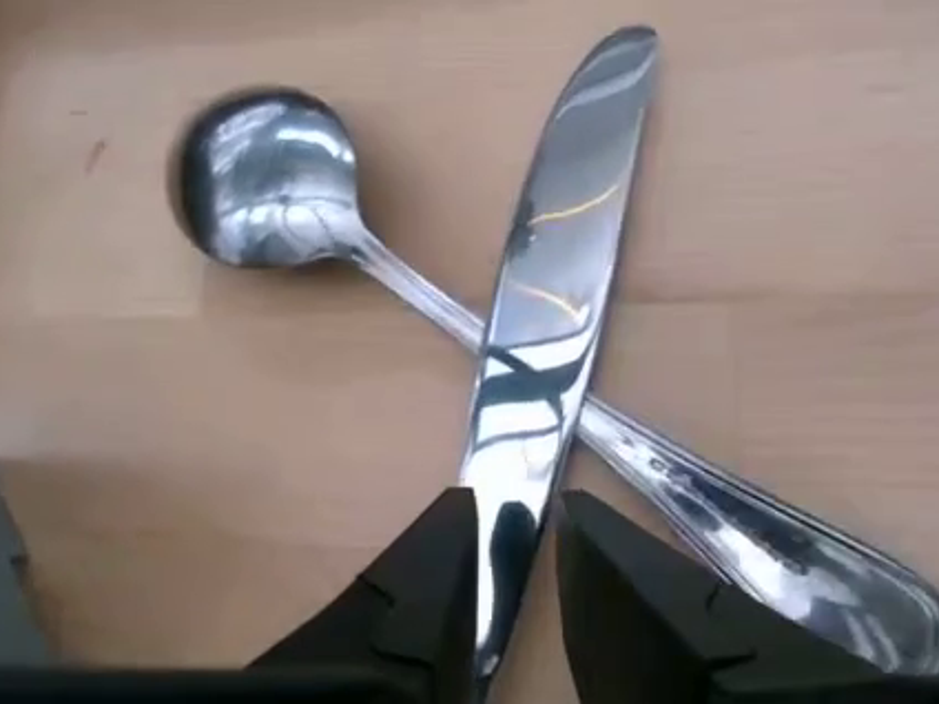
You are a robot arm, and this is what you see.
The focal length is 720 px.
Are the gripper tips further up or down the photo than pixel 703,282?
Down
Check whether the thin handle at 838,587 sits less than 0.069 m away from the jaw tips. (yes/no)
Yes
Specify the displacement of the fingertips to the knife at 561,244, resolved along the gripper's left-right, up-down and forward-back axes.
0.009 m right; 0.035 m up; 0.038 m forward
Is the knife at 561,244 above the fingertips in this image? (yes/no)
Yes
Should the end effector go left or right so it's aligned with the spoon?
Left
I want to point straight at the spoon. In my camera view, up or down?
Up
